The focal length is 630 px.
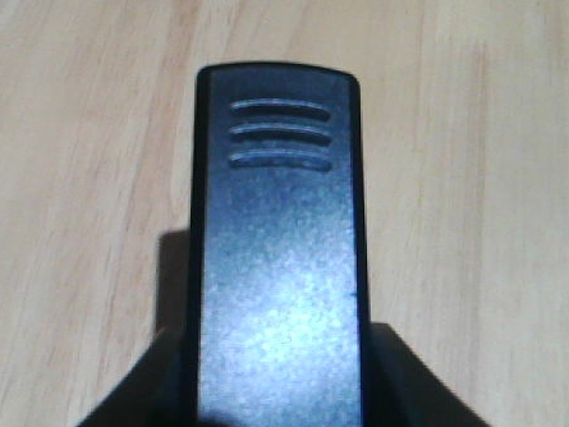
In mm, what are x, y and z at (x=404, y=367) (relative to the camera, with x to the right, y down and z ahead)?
(19, 24, 97)

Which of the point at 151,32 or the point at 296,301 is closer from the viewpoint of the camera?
the point at 296,301

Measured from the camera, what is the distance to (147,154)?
224 millimetres

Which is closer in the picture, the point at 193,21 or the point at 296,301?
the point at 296,301

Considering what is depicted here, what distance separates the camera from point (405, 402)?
8.8 centimetres

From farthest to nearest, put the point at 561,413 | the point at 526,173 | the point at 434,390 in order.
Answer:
the point at 526,173 > the point at 561,413 > the point at 434,390

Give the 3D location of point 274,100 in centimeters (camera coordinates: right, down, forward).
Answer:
(-0.2, -2.0, 11.3)

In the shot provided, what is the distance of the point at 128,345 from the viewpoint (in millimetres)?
194

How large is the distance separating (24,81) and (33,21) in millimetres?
31

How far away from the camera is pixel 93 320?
19.6 centimetres

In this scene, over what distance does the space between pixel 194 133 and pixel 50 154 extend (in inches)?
5.01

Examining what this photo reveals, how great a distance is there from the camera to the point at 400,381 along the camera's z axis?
0.305 feet

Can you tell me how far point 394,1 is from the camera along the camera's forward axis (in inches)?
10.67

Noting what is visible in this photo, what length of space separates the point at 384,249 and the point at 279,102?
0.361 ft

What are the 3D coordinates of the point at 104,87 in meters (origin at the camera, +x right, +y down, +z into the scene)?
(-0.069, -0.048, 0.237)

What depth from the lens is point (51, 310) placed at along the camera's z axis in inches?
7.75

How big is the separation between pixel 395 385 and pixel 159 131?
6.32 inches

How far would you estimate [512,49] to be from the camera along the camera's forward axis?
0.261 m

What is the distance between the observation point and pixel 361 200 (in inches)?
4.39

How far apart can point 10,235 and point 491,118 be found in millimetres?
179

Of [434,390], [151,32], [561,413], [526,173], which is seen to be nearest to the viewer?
[434,390]

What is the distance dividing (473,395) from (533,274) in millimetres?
48

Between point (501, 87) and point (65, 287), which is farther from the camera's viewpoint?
point (501, 87)
